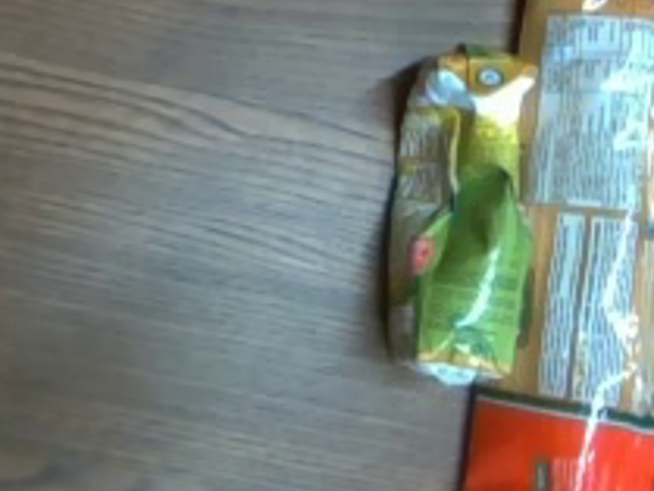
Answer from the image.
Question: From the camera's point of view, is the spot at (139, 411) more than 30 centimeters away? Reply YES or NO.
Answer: YES

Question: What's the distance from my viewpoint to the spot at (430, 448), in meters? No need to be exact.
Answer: I'd say 0.45 meters.

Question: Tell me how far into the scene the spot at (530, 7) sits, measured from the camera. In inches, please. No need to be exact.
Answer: Looks like 17 inches.

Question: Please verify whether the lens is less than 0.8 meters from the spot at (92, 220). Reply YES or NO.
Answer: YES

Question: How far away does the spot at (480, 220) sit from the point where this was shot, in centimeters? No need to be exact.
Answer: Close to 40 centimeters.

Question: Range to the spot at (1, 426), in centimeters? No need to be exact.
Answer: Looks like 42 centimeters.

